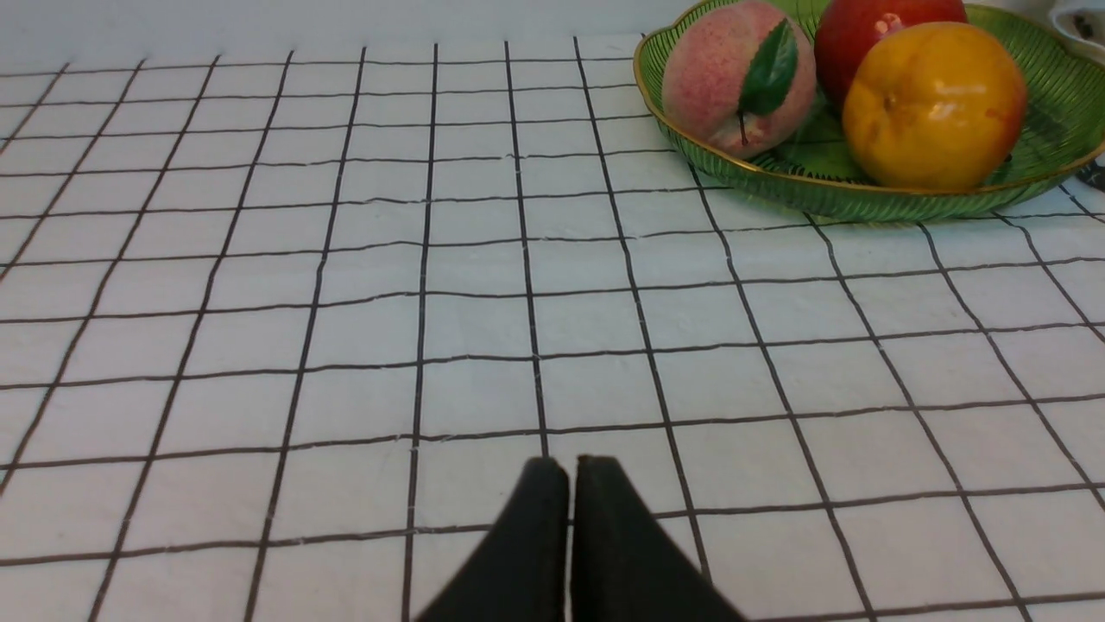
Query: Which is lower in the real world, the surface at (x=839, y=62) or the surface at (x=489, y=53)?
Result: the surface at (x=489, y=53)
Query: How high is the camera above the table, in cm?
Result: about 22.6 cm
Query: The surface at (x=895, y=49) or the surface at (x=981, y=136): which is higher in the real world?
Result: the surface at (x=895, y=49)
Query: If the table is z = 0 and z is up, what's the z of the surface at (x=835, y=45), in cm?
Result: about 5.2 cm
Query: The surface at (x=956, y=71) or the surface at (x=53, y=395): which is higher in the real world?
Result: the surface at (x=956, y=71)
